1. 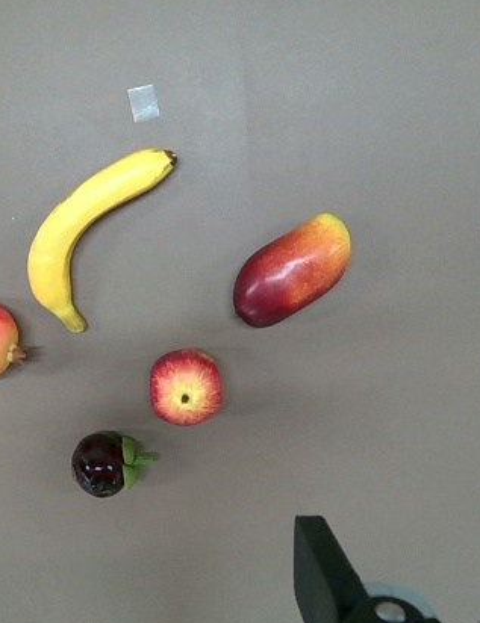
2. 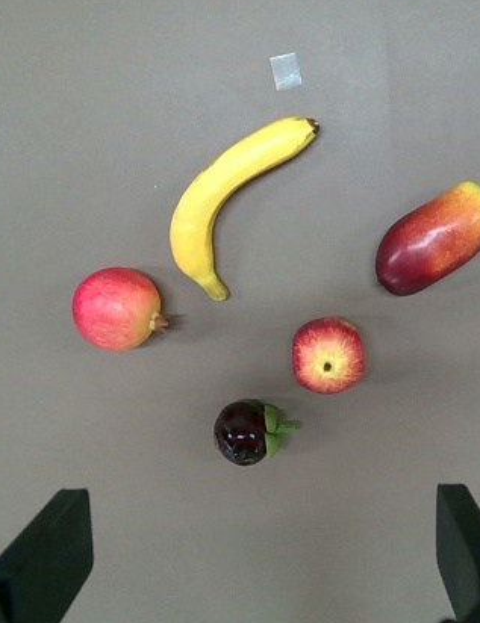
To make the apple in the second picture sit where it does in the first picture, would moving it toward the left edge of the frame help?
yes
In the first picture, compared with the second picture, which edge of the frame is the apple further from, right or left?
right
